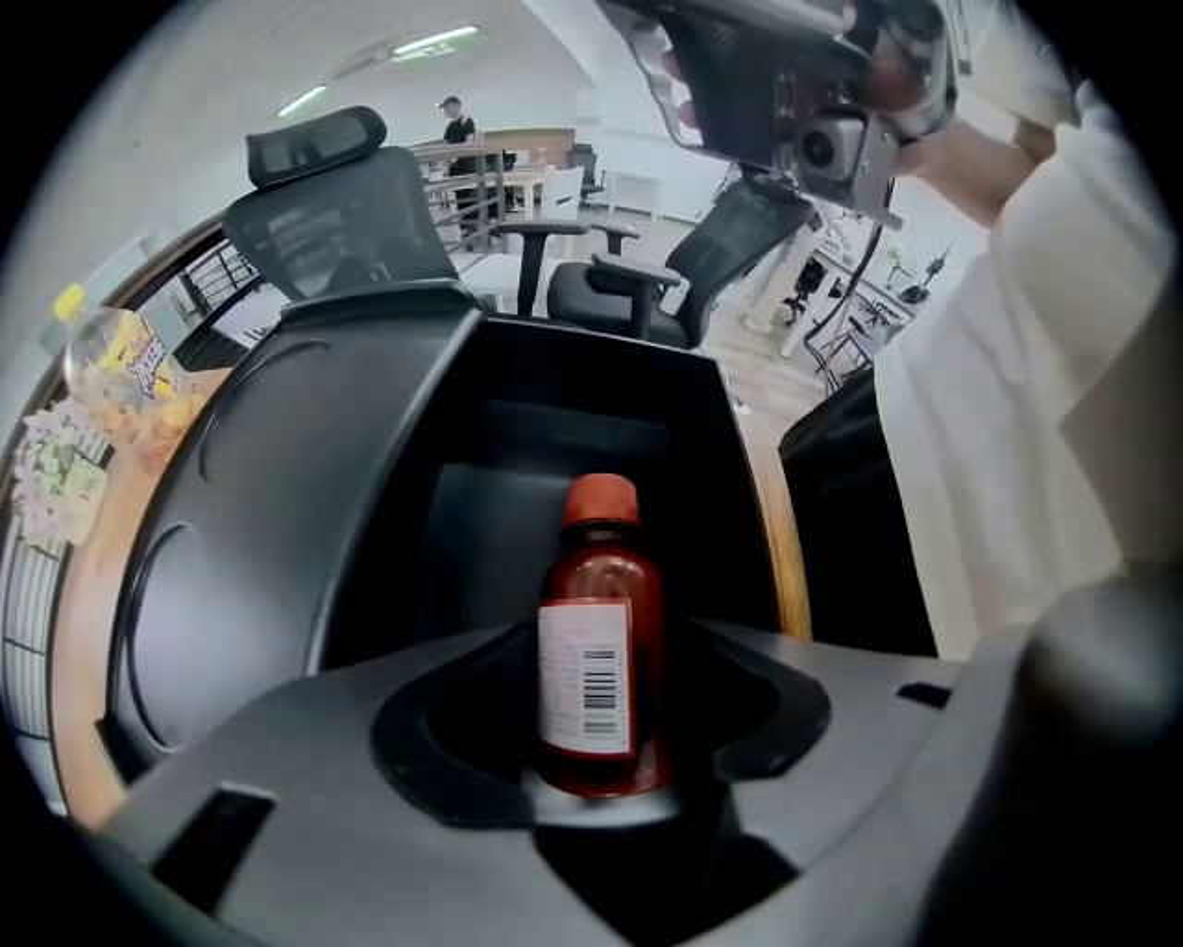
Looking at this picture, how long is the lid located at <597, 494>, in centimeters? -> 2.5cm
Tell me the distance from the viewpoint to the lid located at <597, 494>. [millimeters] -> 96mm
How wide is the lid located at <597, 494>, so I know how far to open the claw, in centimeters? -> 1.6cm
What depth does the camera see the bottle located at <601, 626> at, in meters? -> 0.078m
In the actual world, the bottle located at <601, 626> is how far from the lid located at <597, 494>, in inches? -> 1.7in
